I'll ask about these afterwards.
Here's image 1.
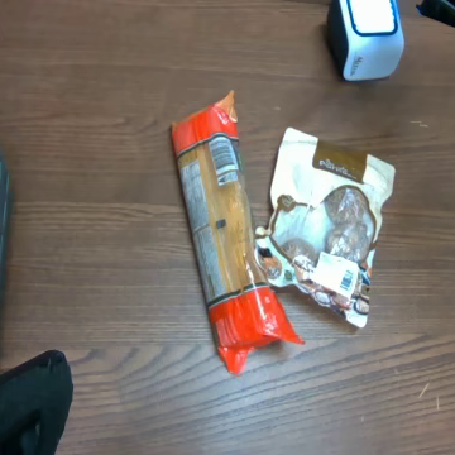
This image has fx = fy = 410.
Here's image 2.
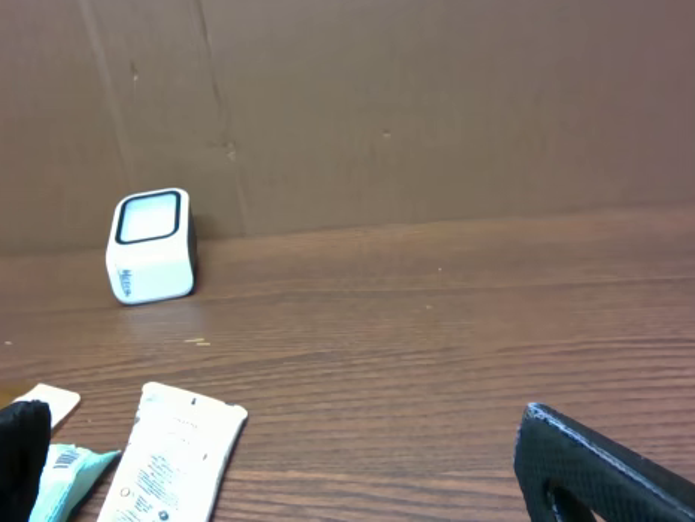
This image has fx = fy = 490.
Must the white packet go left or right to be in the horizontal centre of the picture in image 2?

right

